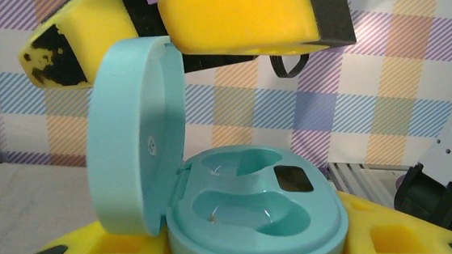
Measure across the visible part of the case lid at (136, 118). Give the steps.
Real size ≈ 3.8 cm
Opposite edges: (131, 233), (141, 37)
Size in the image = √((141 - 131)² + (233 - 37)²) = 196 px
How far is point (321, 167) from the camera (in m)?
0.728
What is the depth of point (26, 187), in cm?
54.4
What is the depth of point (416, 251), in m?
0.064
